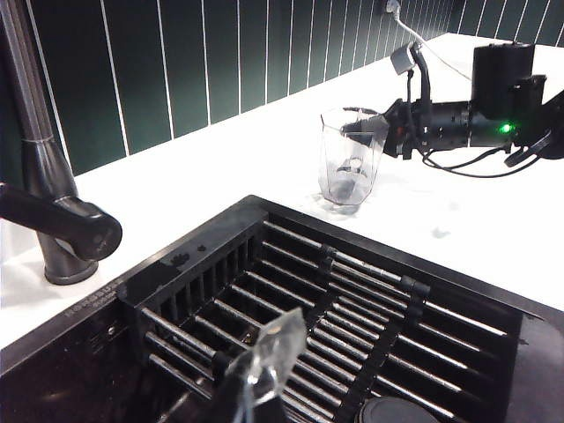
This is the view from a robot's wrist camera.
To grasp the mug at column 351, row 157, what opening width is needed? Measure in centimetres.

7.1 centimetres

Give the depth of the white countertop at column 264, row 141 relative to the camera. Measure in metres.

0.745 metres

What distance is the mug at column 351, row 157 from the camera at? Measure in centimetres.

46.5 centimetres

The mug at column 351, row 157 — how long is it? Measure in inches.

4.8 inches

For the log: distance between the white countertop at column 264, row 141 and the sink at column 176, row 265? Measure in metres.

0.387 metres

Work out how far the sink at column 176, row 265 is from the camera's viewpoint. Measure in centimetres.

41.4 centimetres

